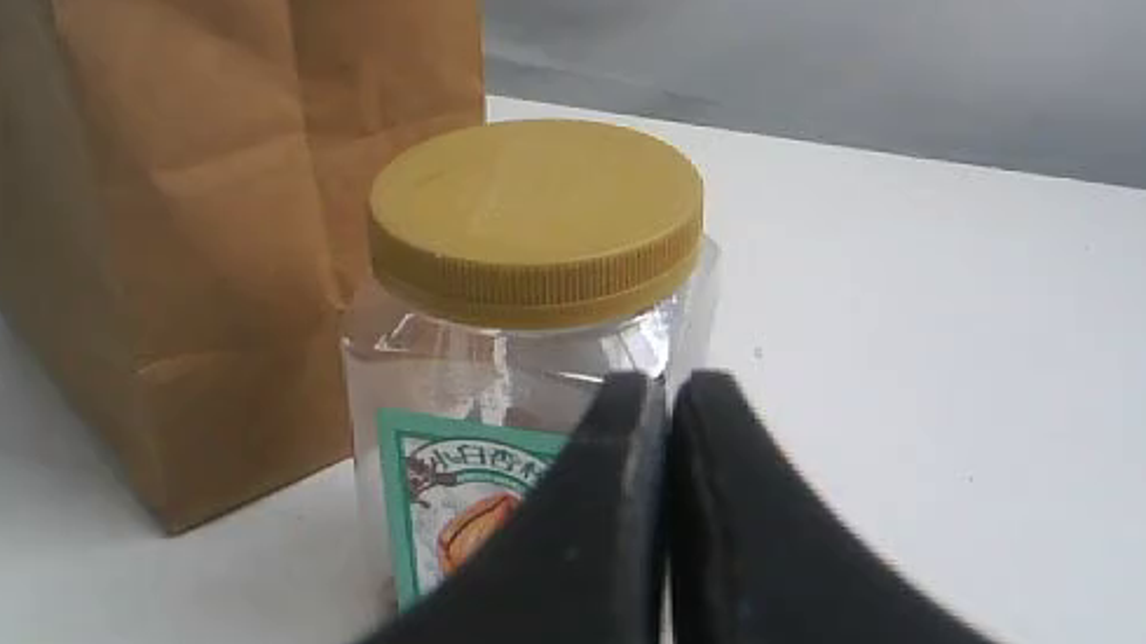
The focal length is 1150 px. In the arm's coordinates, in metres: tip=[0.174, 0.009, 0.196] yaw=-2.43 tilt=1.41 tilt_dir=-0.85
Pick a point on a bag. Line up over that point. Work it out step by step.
Bag: pixel (195, 50)
Where the gripper would land: below the image
Gap right in the image ≈ -0.143 m
Gap up in the image ≈ 0.252 m
Image right, in the arm's axes = (cos(yaw), sin(yaw)) = (cos(-2.43), sin(-2.43)) = (-0.757, -0.653)
Image up, in the arm's axes = (-sin(yaw), cos(yaw)) = (0.653, -0.757)
Move = gap right × image right + gap up × image up = -0.143 × (-0.757, -0.653) + 0.252 × (0.653, -0.757) = (0.273, -0.097) m
Goal = tip + move = (0.174, 0.009) + (0.273, -0.097) = (0.447, -0.088) m
Length of the move = √(0.273² + (-0.097)²) = 0.290 m
Lined up already (within 0.02 m)? 0.290 ≥ 0.02, so no
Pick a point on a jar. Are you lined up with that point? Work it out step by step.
Jar: pixel (533, 291)
Where the gripper would land: below the image
Gap right in the image ≈ -0.028 m
Gap up in the image ≈ 0.151 m
Image right, in the arm's axes = (cos(yaw), sin(yaw)) = (cos(-2.43), sin(-2.43)) = (-0.757, -0.653)
Image up, in the arm's axes = (-sin(yaw), cos(yaw)) = (0.653, -0.757)
Move = gap right × image right + gap up × image up = -0.028 × (-0.757, -0.653) + 0.151 × (0.653, -0.757) = (0.120, -0.096) m
Goal = tip + move = (0.174, 0.009) + (0.120, -0.096) = (0.294, -0.087) m
Length of the move = √(0.120² + (-0.096)²) = 0.154 m
Lined up (within 0.02 m)? 0.154 ≥ 0.02, so no
